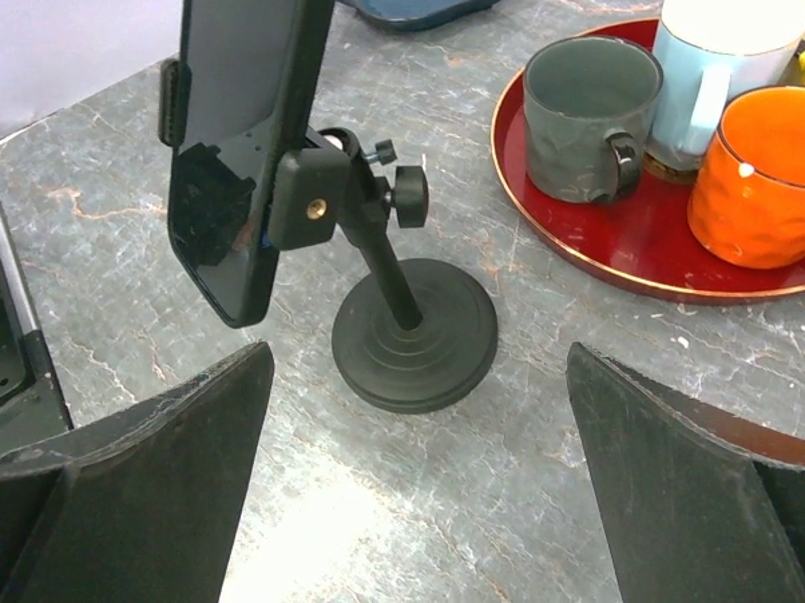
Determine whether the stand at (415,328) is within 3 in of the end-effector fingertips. no
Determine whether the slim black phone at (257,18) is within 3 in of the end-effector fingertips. no
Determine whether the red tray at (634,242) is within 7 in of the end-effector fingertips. no
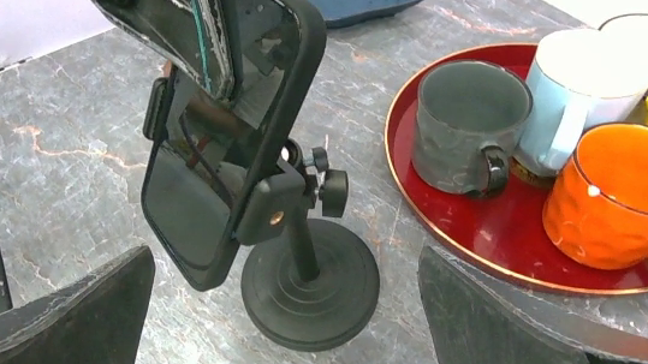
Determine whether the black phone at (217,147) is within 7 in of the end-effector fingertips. yes
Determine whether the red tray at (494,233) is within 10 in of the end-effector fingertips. no
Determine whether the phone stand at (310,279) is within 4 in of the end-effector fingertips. no
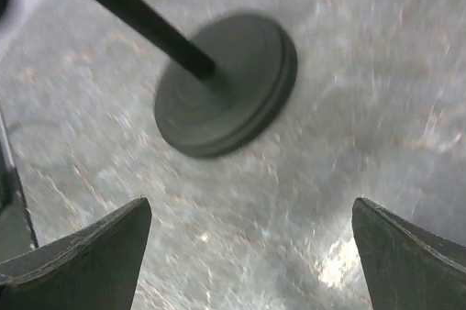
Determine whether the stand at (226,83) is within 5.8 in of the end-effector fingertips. yes
